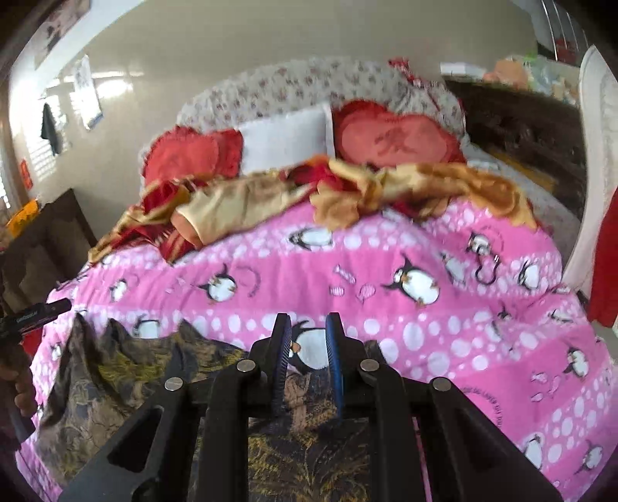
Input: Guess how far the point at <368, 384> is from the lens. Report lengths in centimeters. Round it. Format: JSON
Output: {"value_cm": 7}
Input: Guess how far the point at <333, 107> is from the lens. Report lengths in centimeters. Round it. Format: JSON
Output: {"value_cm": 65}
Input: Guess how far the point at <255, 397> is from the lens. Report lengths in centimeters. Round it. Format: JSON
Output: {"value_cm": 7}
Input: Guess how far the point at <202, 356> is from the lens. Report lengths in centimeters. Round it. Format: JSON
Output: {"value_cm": 17}
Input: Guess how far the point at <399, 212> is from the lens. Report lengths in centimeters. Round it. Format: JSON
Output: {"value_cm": 33}
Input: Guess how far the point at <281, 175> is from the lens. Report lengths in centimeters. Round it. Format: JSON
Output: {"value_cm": 38}
